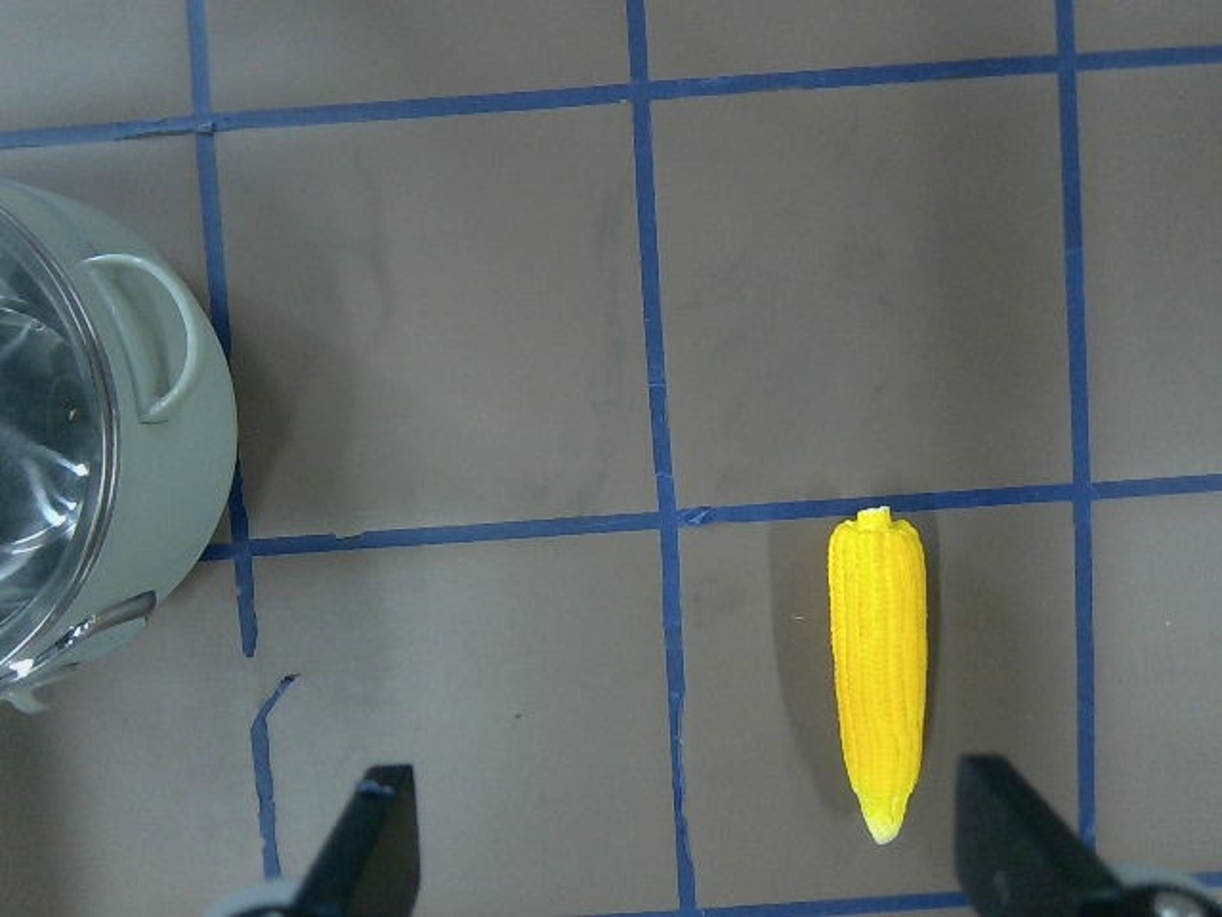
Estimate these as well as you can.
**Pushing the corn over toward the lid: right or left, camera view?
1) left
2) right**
1)

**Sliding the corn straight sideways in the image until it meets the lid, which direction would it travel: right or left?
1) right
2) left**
2)

